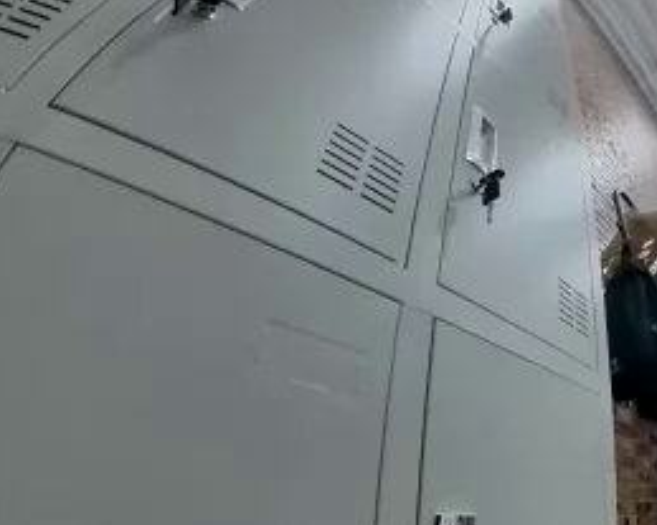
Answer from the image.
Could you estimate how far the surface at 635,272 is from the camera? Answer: Roughly 953 mm
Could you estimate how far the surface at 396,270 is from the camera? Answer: Roughly 298 mm
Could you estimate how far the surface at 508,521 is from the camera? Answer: Roughly 228 mm
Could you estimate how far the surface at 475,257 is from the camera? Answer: Roughly 347 mm
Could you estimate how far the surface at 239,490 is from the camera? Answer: Roughly 188 mm
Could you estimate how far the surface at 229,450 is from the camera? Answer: Roughly 197 mm
